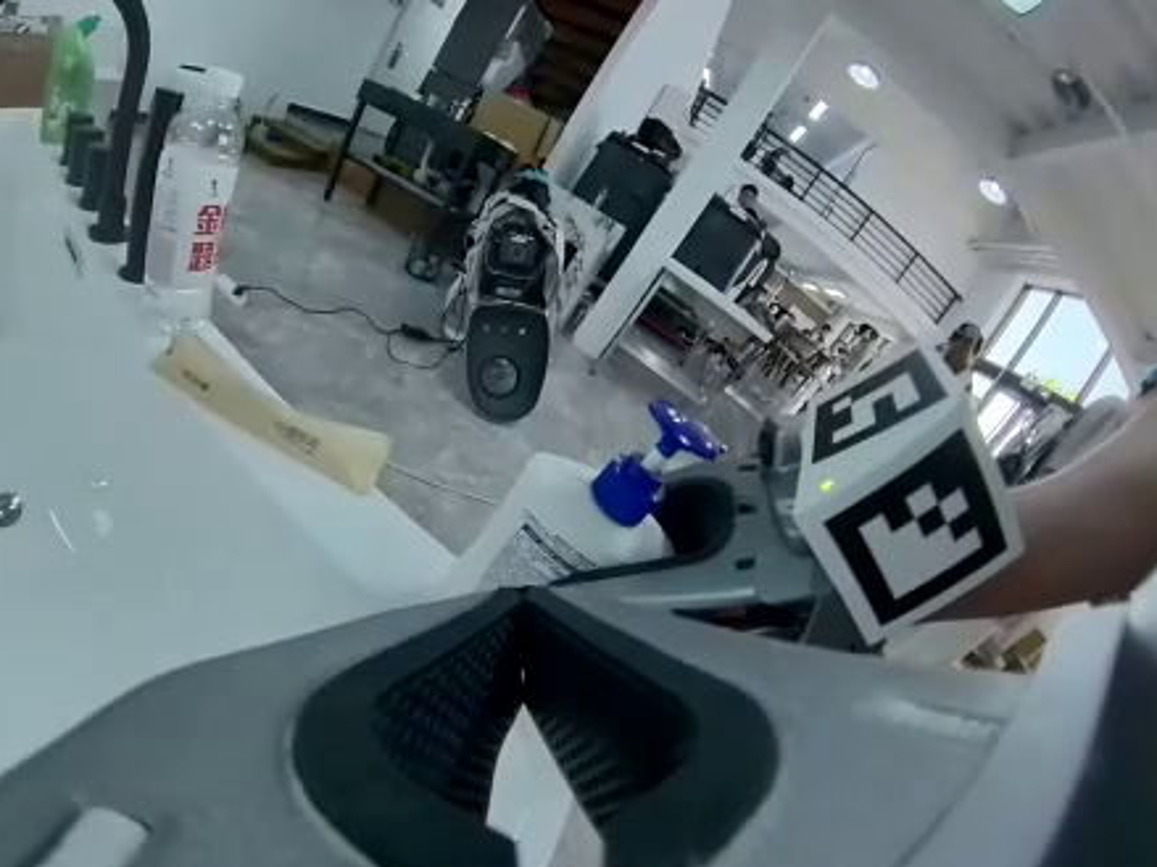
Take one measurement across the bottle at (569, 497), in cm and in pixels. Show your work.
Physical size ≈ 6.0 cm
Edges: (550, 455), (602, 567)
Size in the image = sqrt((602 - 550)^2 + (567 - 455)^2) = 123 px
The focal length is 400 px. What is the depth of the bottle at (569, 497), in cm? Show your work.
Depth = focal length * physical size / size in the image = 400 * 6.0 / 123 = 19.5 cm
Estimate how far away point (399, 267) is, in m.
2.150
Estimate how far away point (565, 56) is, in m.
3.326
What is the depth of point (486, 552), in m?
0.207
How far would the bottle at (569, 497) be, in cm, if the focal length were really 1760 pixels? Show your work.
Depth = focal length * physical size / size in the image = 1760 * 6.0 / 123 = 85.9 cm
